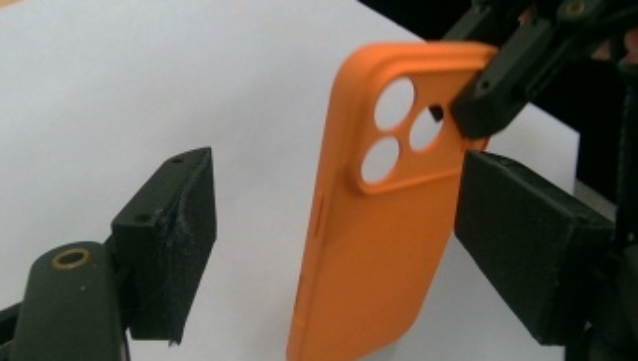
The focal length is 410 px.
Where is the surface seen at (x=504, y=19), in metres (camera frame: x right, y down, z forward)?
(0.071, -0.062, 0.158)

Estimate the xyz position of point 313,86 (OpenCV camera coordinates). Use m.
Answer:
(-0.006, -0.089, 0.382)

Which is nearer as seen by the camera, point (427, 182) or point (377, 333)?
point (427, 182)

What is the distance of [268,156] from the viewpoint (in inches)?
12.36

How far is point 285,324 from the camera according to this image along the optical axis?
23.9cm

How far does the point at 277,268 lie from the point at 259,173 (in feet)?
0.251

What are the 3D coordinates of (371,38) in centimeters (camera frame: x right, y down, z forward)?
(6.0, -16.5, 47.1)

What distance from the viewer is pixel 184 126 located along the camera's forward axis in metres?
0.303

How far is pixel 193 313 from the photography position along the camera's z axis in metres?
0.224

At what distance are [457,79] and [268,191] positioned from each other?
18.5 cm

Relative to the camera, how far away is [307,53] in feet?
1.349

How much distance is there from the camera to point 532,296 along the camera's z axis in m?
0.079

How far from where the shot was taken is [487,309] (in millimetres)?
297

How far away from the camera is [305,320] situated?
0.522 feet

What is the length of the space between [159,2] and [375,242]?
346 mm

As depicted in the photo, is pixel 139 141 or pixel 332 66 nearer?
pixel 139 141

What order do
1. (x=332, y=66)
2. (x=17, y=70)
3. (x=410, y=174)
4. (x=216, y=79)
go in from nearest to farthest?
(x=410, y=174) < (x=17, y=70) < (x=216, y=79) < (x=332, y=66)

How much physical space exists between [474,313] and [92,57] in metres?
0.348

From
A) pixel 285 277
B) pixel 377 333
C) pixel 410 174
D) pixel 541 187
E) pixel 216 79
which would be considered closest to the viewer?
pixel 541 187

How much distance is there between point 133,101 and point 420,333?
262 mm

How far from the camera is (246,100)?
1.121ft

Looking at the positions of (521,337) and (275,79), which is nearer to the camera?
(521,337)

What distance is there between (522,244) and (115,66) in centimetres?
32.6
